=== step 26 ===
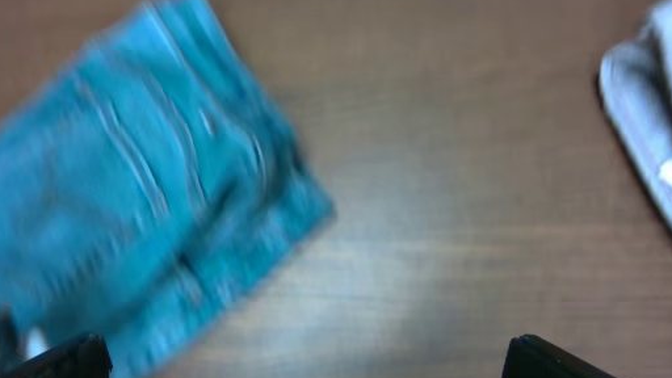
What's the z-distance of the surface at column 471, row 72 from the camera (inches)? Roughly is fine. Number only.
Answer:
12
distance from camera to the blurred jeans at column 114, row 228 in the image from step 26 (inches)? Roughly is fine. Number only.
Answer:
11
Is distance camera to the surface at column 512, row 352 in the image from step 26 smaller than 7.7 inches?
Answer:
yes
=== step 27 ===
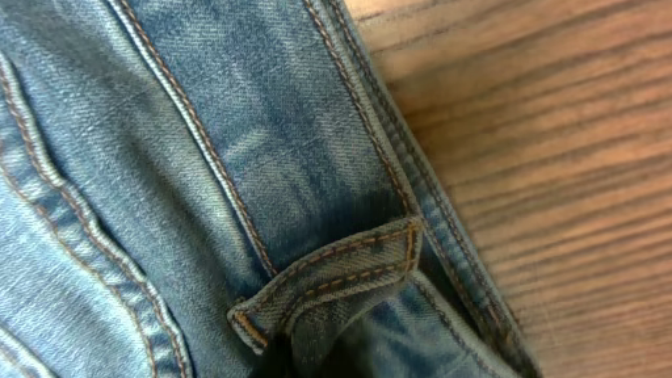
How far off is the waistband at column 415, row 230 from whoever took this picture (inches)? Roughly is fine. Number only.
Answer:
5
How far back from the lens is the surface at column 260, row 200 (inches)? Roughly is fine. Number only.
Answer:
5
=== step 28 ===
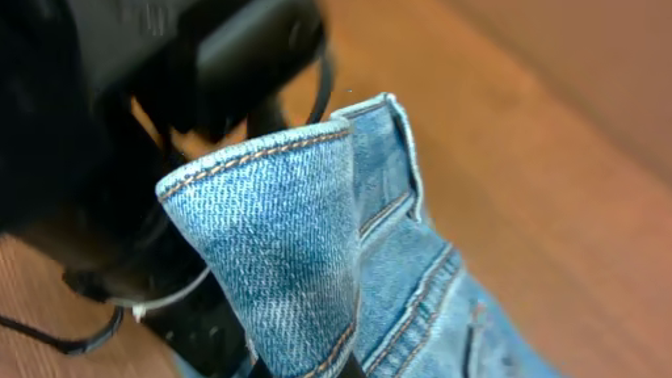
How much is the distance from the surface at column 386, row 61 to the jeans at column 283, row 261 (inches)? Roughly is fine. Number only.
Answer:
16
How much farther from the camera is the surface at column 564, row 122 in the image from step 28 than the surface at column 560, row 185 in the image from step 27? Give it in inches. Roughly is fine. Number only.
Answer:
13
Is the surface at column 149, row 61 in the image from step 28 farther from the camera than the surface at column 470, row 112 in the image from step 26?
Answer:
no
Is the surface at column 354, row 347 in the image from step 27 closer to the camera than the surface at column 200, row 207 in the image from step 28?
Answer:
no
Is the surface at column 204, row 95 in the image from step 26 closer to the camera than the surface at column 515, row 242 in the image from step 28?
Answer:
yes
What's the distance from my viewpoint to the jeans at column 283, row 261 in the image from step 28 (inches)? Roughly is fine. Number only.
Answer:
3
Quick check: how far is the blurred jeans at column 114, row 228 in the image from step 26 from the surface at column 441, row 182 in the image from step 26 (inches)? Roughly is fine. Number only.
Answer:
9
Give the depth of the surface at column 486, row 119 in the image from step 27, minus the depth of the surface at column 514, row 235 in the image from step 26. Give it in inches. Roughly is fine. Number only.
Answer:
-6
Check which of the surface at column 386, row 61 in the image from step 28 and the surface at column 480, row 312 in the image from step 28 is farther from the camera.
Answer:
surface at column 386, row 61 in the image from step 28
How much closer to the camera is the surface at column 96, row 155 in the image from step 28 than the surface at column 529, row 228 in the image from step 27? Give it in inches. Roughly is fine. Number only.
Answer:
1
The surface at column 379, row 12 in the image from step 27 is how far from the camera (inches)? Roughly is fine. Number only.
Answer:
4
